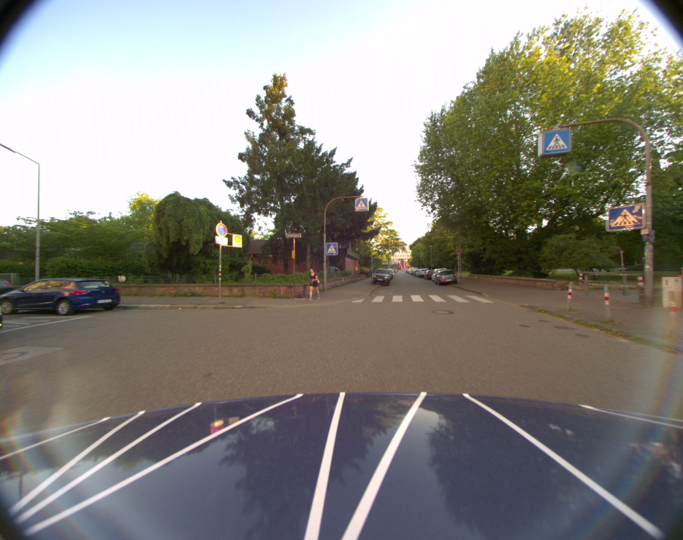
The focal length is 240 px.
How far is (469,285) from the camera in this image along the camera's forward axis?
20640 mm

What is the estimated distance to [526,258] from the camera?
1803 cm

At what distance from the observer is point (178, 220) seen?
12201 millimetres

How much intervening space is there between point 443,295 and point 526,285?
5743 millimetres

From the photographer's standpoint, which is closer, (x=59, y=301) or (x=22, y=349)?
(x=22, y=349)

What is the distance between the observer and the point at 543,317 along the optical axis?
7.86 metres

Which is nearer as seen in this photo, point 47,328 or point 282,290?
point 47,328

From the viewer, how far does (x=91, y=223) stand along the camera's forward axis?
54.8ft

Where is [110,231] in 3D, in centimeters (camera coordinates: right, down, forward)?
(-1690, -298, 1740)

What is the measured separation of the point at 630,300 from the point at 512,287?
661 cm

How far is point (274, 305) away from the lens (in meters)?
11.2

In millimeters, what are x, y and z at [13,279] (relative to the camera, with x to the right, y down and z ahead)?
(-22575, 463, 16432)

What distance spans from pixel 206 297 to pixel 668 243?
29.0 m

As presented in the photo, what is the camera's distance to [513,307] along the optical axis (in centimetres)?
1013

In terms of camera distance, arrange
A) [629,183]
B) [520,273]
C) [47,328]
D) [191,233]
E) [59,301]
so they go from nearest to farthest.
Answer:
1. [47,328]
2. [59,301]
3. [191,233]
4. [629,183]
5. [520,273]

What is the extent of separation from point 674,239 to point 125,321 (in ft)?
110

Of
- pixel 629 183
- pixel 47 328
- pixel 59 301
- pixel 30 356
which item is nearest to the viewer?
pixel 30 356

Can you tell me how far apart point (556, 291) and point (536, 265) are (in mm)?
6334

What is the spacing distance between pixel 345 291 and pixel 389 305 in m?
6.86

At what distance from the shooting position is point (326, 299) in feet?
43.8

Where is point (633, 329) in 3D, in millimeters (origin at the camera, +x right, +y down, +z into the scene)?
(7048, 1371, 5817)

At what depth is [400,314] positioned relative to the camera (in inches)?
337

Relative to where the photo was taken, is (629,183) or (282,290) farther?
(629,183)
